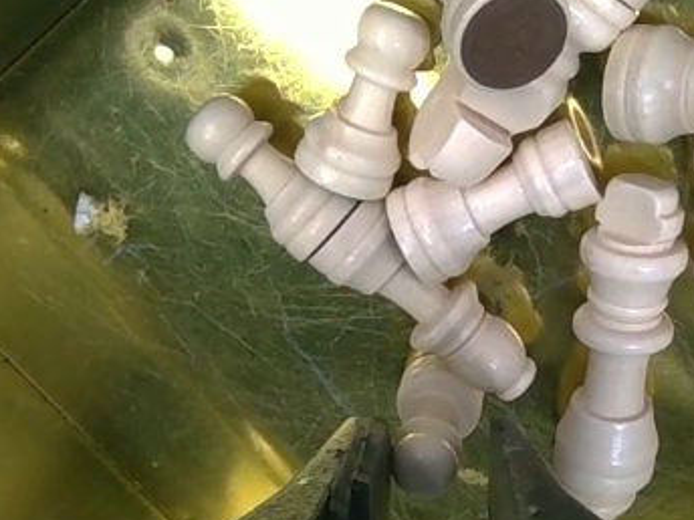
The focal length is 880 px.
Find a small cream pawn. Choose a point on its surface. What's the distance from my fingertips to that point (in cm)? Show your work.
Where the fingertips would meet: pixel (437, 439), depth: about 14.9 cm
Small cream pawn: pixel (348, 150), depth: about 13.0 cm
Ahead = object depth - fingertip depth = 13.0 - 14.9 = -1.9 cm
Right of the fingertips: about -1.3 cm
Down from the fingertips: about -4.5 cm
Distance = sqrt(ahead^2 + right^2 + down^2) = sqrt((-1.9)^2 + (-1.3)^2 + (-4.5)^2) = 5.1 cm
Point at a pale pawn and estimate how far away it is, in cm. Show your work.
Location: (442, 216)
Edges: (399, 243), (593, 164)
Size in the image = sqrt((593 - 399)^2 + (243 - 164)^2) = 209 px
Real size: about 3.2 cm
Distance = focal length * real size / size in the image = 880 * 3.2 / 209 = 13.5 cm
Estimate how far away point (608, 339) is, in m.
0.14
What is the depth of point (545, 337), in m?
0.16
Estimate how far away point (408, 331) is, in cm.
16.1
